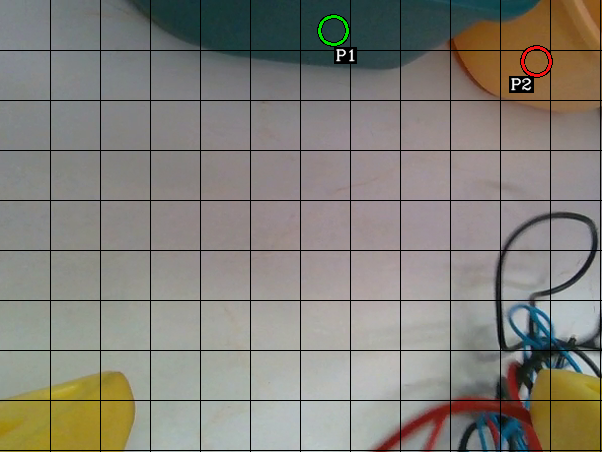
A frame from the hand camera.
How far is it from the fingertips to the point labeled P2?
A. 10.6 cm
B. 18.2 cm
B
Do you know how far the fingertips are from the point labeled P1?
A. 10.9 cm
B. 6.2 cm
A
